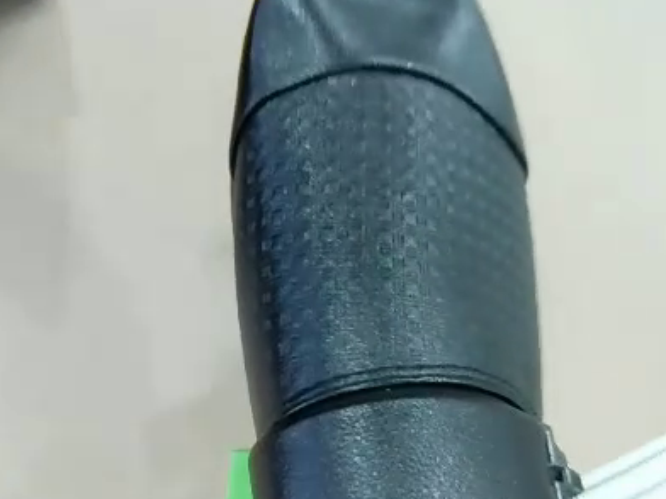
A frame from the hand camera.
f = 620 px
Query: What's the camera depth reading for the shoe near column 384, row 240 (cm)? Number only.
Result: 11.6
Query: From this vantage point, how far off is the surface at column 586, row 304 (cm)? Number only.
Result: 33.5
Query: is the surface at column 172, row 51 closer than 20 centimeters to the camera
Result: No
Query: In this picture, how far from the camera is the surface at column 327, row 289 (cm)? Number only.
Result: 11.5
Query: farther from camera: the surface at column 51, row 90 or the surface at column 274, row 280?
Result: surface at column 51, row 90
